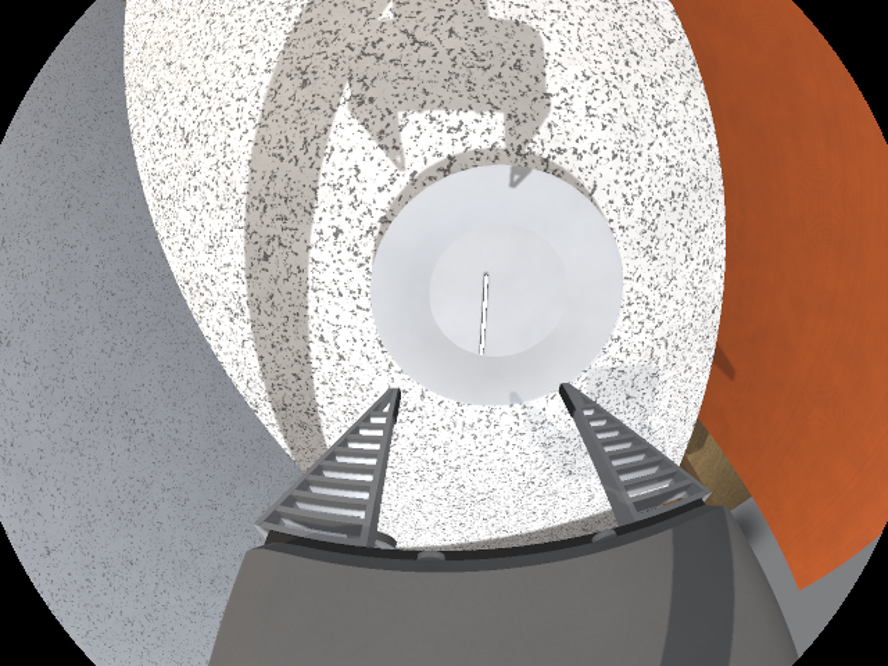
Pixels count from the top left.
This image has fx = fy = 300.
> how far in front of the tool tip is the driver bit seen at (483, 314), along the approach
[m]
0.117 meters
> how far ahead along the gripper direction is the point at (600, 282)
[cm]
10.7 centimeters
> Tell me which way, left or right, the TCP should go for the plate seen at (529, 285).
right
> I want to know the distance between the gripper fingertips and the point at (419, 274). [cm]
12.2 centimeters
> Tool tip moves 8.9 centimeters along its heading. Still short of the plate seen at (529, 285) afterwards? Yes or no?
yes
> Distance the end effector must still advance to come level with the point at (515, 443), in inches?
5.1 inches
